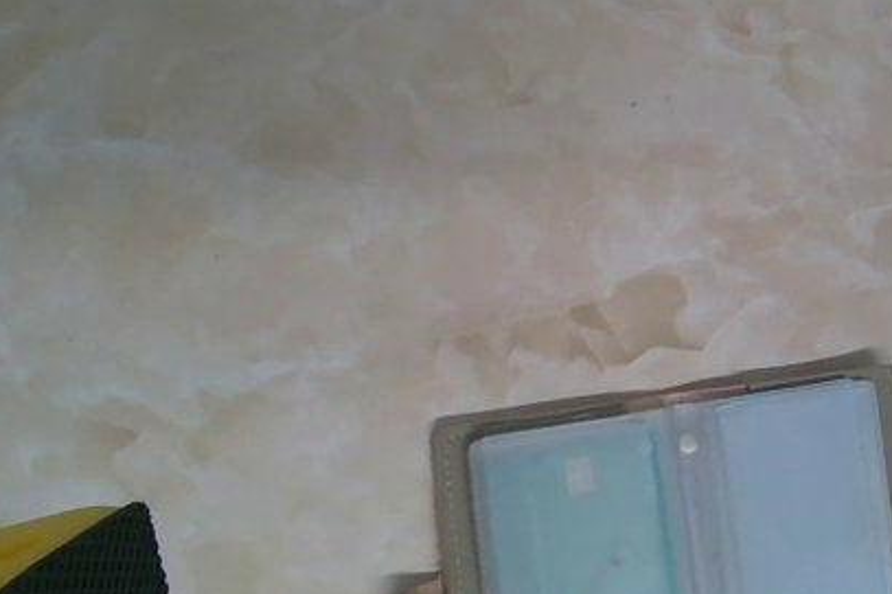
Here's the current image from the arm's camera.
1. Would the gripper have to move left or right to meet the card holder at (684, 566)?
right
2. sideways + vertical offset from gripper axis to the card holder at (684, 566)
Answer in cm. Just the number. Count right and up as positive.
3.1, -12.5
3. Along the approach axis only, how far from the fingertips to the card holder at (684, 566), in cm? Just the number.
11.8
